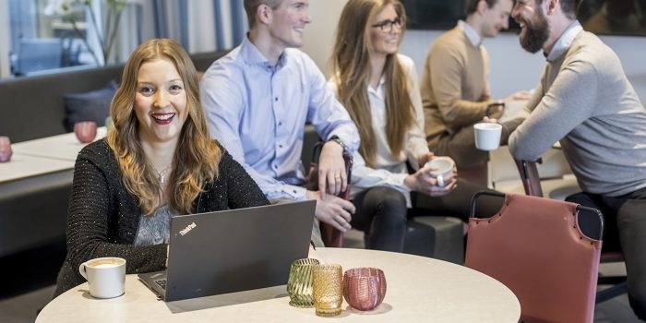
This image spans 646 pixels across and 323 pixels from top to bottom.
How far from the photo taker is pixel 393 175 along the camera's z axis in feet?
12.4

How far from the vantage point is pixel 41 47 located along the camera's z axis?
6.70 metres

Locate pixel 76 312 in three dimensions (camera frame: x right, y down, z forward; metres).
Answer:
(-0.51, 0.31, 2.01)

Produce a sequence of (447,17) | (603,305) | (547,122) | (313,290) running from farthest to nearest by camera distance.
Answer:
(447,17) → (603,305) → (547,122) → (313,290)

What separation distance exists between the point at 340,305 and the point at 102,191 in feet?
2.61

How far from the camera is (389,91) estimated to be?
12.9 ft

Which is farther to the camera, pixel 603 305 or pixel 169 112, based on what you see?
pixel 603 305

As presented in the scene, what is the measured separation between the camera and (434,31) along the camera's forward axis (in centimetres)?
567

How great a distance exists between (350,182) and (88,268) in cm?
147

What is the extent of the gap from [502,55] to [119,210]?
3.32 metres

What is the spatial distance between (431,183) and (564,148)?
19.6 inches

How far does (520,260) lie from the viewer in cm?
262

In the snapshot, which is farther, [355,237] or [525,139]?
[355,237]

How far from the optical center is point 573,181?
14.0 ft

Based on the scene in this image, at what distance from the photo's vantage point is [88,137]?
405 centimetres

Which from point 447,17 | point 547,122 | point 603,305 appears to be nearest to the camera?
point 547,122

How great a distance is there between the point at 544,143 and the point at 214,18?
359 centimetres

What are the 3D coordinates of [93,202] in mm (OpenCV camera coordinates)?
(-577, 103, 2453)

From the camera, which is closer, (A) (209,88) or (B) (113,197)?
(B) (113,197)

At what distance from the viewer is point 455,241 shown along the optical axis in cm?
405

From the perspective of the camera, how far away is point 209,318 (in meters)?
1.99

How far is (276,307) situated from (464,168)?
8.09 feet

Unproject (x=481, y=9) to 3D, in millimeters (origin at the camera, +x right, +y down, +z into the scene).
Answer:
(745, -715, 4594)
